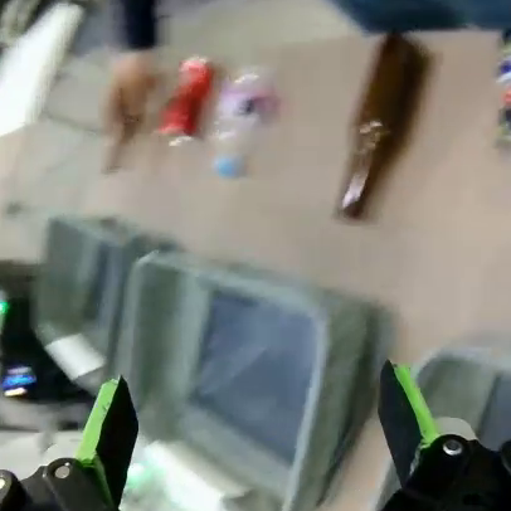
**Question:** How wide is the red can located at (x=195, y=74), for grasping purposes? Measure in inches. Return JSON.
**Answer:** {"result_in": 1.9}

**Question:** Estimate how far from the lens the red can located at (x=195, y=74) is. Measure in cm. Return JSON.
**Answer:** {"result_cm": 65.2}

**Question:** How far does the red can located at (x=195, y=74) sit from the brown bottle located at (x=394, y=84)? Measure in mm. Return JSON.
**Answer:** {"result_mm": 350}

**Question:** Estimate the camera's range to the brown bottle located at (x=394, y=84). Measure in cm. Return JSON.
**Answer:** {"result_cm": 40.7}

